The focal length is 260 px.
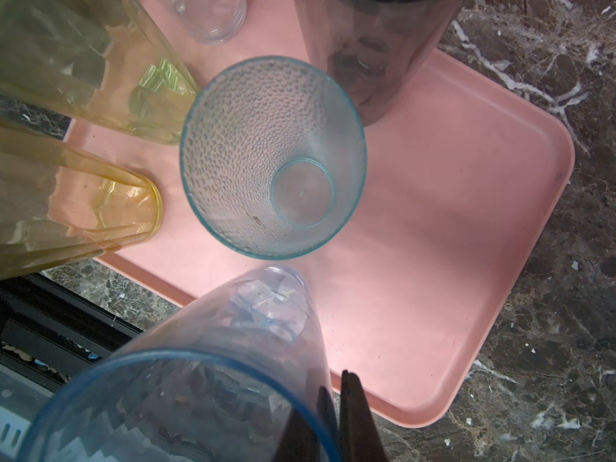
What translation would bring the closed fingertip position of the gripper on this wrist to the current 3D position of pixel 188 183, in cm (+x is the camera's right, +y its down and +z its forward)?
(-5.6, -7.2, 2.1)

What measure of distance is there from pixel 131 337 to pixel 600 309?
1.384 feet

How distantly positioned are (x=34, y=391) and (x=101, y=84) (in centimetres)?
27.4

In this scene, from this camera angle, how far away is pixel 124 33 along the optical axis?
137 mm

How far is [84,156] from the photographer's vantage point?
16.9cm

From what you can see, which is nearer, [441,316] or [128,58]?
[128,58]

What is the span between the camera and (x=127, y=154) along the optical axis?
0.24 meters

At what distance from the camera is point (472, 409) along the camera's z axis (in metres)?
0.22

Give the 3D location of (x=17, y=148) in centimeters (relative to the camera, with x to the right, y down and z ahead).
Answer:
(-13.4, -3.6, 13.3)

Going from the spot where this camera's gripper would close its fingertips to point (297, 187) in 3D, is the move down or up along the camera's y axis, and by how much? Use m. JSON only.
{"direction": "up", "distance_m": 0.087}

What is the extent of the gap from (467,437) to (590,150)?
0.26 meters

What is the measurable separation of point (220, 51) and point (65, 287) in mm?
241

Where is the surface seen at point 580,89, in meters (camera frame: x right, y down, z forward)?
(0.232, -0.113, 0.207)

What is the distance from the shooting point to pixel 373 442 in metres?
0.06

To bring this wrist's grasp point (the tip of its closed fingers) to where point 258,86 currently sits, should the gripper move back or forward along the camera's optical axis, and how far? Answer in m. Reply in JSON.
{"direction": "forward", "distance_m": 0.028}

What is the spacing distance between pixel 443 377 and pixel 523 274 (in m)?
0.11

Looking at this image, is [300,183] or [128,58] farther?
[300,183]

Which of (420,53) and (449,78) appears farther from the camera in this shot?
(449,78)

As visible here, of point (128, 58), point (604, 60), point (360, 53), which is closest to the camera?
point (360, 53)

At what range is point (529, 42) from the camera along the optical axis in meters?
0.21

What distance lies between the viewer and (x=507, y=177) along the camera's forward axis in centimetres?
21.1

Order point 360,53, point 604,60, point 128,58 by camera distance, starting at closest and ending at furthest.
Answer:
point 360,53, point 128,58, point 604,60

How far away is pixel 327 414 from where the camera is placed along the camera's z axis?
0.243 ft

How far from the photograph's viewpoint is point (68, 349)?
0.826 ft

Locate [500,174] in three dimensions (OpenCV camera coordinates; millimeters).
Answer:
(165, -45, 211)

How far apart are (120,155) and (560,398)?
439 millimetres

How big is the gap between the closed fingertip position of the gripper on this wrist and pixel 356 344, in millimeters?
145
